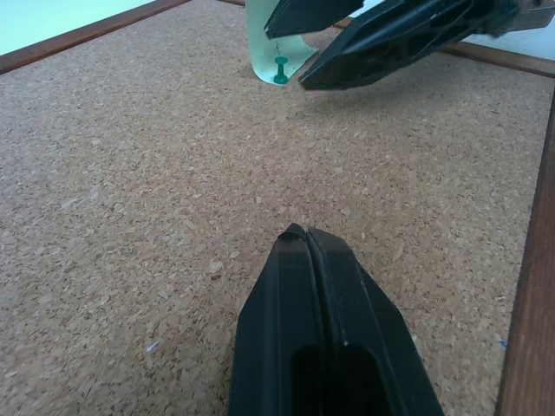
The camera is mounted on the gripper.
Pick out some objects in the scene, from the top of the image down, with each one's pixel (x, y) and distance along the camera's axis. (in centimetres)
1. light green paper: [263, 51]; 18.1 cm
2. green push pin: [280, 78]; 18.0 cm
3. cork board: [149, 178]; 12.9 cm

